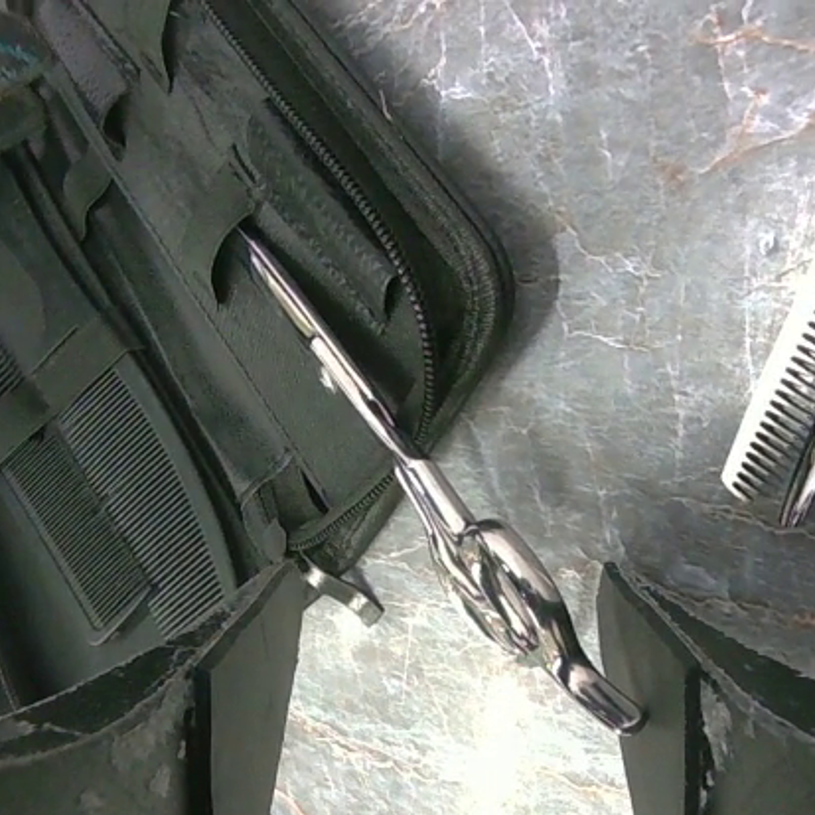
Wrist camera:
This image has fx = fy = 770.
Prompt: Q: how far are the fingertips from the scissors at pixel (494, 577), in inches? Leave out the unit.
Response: 0.5

